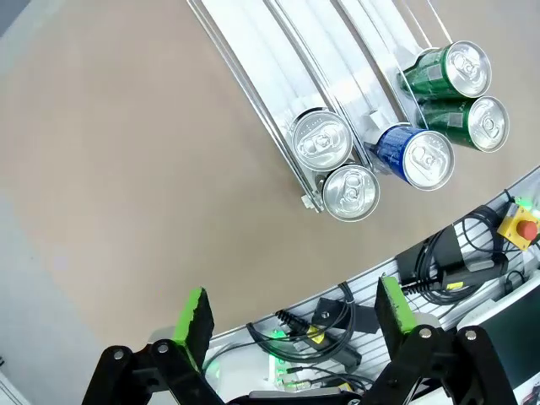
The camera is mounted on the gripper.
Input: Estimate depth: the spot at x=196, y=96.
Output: The camera is 39.8 cm from the spot at x=196, y=96.
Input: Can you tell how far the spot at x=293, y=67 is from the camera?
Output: I'd estimate 37.8 cm.
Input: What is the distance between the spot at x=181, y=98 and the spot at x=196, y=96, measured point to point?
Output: Roughly 2.1 cm in a straight line.
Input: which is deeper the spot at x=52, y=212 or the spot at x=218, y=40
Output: It's the spot at x=52, y=212.
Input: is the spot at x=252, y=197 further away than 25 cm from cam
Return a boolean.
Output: true
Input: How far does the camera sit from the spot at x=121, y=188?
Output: Its depth is about 43.4 cm.
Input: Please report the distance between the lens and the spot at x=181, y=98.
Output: Roughly 39.9 cm from the viewpoint.
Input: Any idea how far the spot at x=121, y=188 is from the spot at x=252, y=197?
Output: Best guess: 20.4 cm.
